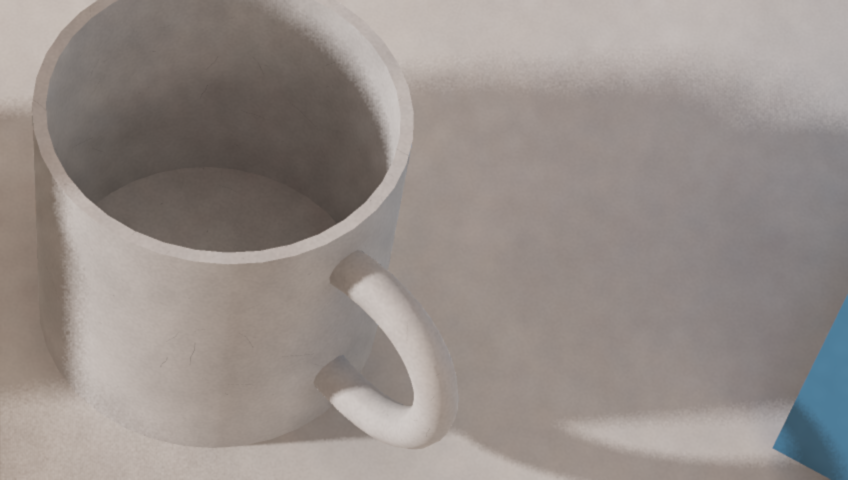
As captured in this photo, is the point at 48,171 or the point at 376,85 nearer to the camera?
the point at 48,171

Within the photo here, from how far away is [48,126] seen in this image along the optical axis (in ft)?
1.628

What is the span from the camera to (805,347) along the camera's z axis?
565 millimetres

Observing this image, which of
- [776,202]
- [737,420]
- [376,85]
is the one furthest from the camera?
[776,202]

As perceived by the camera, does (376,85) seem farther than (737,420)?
No

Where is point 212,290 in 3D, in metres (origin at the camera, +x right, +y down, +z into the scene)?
(-0.045, 0.011, 0.473)

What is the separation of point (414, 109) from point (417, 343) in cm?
13.4

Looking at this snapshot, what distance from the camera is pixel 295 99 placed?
1.780 ft

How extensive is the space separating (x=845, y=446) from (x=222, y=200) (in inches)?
6.62

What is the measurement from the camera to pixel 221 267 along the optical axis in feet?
1.530

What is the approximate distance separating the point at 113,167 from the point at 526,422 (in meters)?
0.122

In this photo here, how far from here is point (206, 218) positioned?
56.1 centimetres

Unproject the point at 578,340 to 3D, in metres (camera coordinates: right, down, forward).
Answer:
(0.039, 0.025, 0.558)

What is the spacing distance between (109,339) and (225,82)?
0.257 ft

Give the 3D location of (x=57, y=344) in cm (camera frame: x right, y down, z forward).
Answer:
(-8.7, 2.5, 52.5)

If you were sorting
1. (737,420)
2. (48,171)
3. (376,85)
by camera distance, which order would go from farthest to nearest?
(737,420) → (376,85) → (48,171)

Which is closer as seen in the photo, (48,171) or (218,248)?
(48,171)

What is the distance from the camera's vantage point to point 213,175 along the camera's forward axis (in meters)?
0.570

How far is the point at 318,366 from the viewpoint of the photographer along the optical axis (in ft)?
1.688

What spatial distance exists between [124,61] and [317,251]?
0.276 ft

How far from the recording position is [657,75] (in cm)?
61.4

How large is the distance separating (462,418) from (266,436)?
0.160 feet

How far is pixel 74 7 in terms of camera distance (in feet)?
1.976
